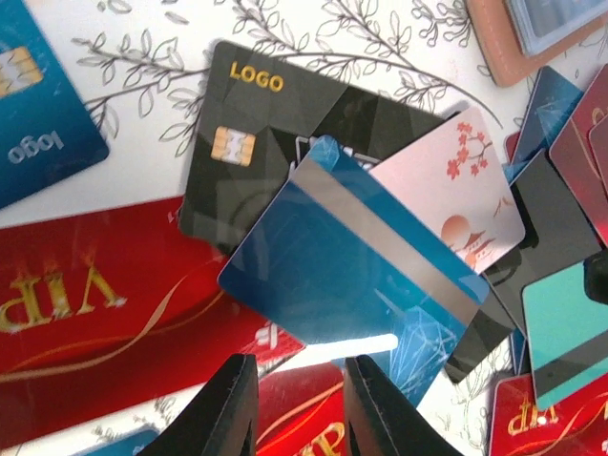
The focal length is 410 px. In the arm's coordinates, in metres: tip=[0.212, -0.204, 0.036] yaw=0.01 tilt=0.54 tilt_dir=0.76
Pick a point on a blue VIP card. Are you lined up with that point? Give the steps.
Blue VIP card: pixel (555, 94)
Going straight down, the gripper lands at: (261, 336)
Offset right in the picture ~ 0.123 m
Offset up in the picture ~ 0.080 m
Picture right, in the arm's axes = (cos(yaw), sin(yaw)) = (cos(0.01), sin(0.01)) = (1.000, 0.010)
Picture up, in the arm's axes = (-sin(yaw), cos(yaw)) = (-0.010, 1.000)
Move = offset right * picture right + offset up * picture up = 0.123 * (1.000, 0.010) + 0.080 * (-0.010, 1.000) = (0.122, 0.081) m
Target = tip + move = (0.212, -0.204) + (0.122, 0.081) = (0.334, -0.123) m
Distance to move = sqrt(0.122**2 + 0.081**2) = 0.146 m
Lined up (within 0.02 m)? 0.146 >= 0.02, so no
